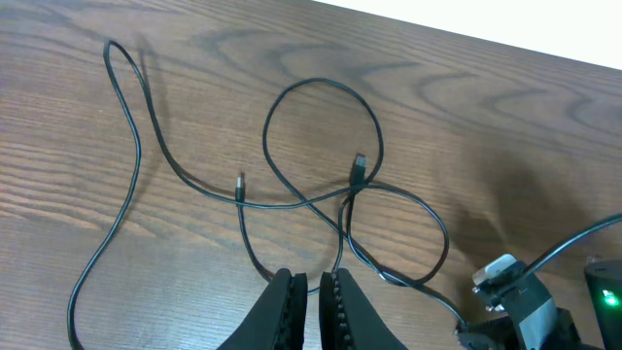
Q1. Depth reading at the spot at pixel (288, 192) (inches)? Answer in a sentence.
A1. The depth is 15.1 inches.

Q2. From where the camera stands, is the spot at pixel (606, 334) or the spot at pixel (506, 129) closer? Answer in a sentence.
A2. Pretty sure it's the spot at pixel (606, 334).

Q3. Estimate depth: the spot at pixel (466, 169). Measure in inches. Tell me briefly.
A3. Maybe 16.7 inches.

